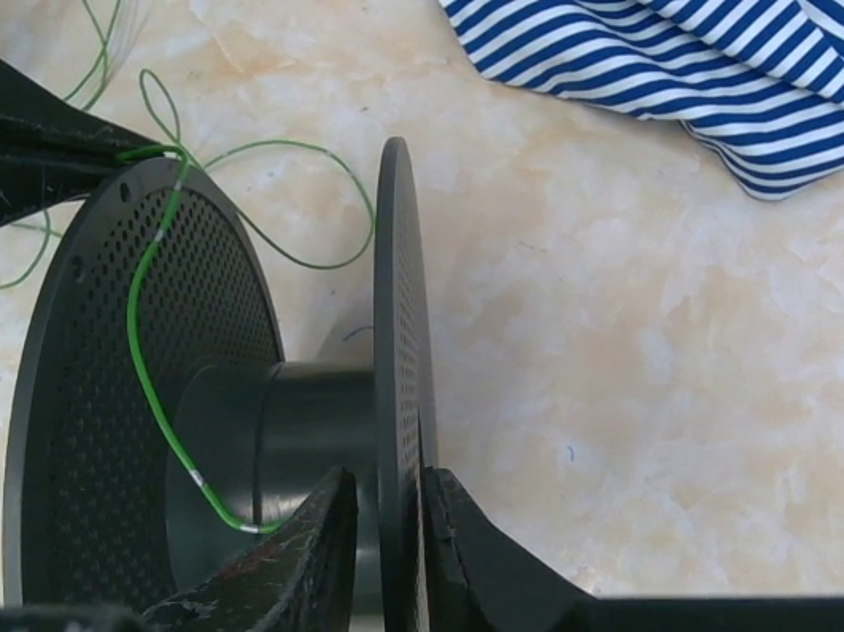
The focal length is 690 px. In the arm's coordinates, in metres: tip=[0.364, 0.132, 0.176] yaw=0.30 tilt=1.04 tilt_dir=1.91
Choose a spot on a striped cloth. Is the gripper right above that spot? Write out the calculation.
Striped cloth: at (773, 72)
Going straight down, the gripper lands at: (392, 480)
Offset right in the picture ≈ 0.145 m
Offset up in the picture ≈ 0.167 m
Picture right, in the arm's axes = (cos(yaw), sin(yaw)) = (cos(0.30), sin(0.30)) = (0.955, 0.296)
Picture up, in the arm's axes = (-sin(yaw), cos(yaw)) = (-0.296, 0.955)
Move = offset right × picture right + offset up × picture up = 0.145 × (0.955, 0.296) + 0.167 × (-0.296, 0.955) = (0.089, 0.202) m
Target = tip + move = (0.364, 0.132) + (0.089, 0.202) = (0.453, 0.334) m
Length of the move = √(0.089² + 0.202²) = 0.221 m
Lined up (within 0.02 m)? 0.221 ≥ 0.02, so no
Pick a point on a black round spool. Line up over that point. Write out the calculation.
Black round spool: at (116, 539)
Going straight down, the gripper lands at: (392, 480)
Offset right in the picture ≈ -0.060 m
Offset up in the picture ≈ -0.013 m
Picture right, in the arm's axes = (cos(yaw), sin(yaw)) = (cos(0.30), sin(0.30)) = (0.955, 0.296)
Picture up, in the arm's axes = (-sin(yaw), cos(yaw)) = (-0.296, 0.955)
Move = offset right × picture right + offset up × picture up = -0.060 × (0.955, 0.296) + (-0.013) × (-0.296, 0.955) = (-0.053, -0.030) m
Target = tip + move = (0.364, 0.132) + (-0.053, -0.030) = (0.311, 0.102) m
Length of the move = √((-0.053)² + (-0.030)²) = 0.061 m
Lined up to begin with (within 0.02 m)? 0.061 ≥ 0.02, so no
